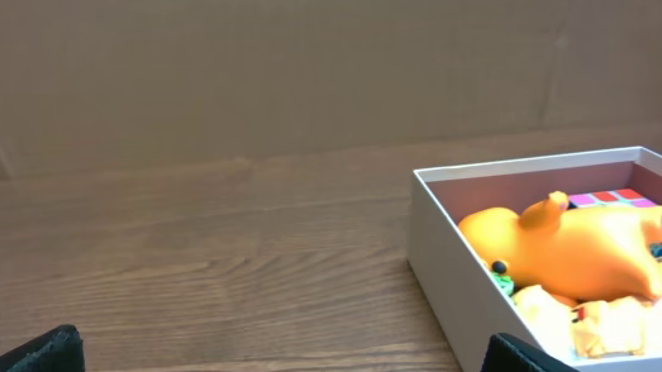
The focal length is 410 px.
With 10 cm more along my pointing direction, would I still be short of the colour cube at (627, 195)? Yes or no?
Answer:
yes
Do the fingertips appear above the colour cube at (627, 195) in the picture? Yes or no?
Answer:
no
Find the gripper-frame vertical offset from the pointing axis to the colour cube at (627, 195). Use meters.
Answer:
down: 0.071 m
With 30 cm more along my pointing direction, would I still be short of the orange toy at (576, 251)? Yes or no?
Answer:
no
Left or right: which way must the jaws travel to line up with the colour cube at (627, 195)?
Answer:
right
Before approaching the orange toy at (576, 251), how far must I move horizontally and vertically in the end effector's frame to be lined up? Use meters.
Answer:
right: 0.191 m and down: 0.074 m
